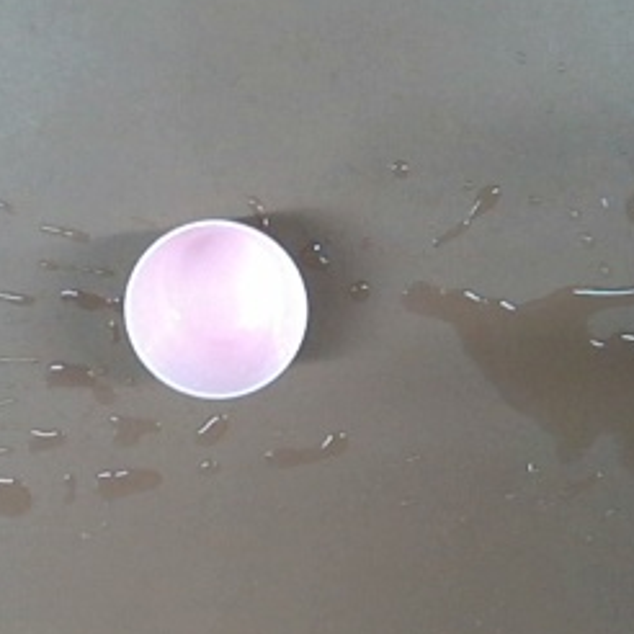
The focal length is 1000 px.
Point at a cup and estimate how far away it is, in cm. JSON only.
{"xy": [217, 307], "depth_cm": 50.1}
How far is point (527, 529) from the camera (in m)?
0.55
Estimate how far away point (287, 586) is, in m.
0.56
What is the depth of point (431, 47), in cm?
46.6
